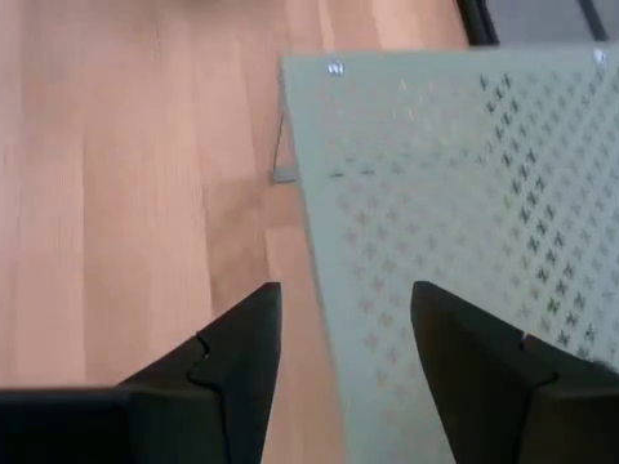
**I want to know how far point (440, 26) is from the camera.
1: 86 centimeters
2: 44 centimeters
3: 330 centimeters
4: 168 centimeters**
2

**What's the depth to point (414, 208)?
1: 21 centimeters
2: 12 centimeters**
1

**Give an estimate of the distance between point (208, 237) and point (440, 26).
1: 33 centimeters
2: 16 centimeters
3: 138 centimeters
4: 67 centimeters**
1

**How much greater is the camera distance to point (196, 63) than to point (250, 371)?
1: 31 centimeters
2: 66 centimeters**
1

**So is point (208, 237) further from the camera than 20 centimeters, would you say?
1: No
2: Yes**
2

